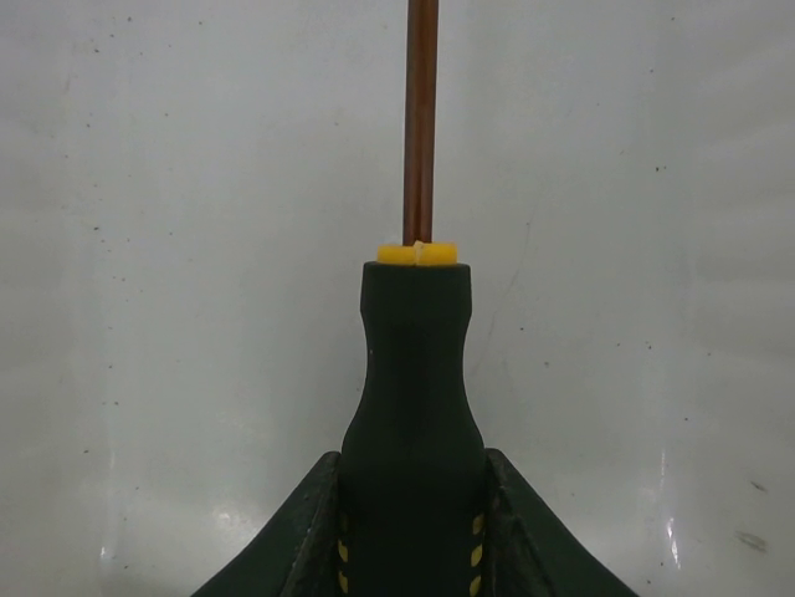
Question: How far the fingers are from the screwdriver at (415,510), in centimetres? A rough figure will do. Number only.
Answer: 2

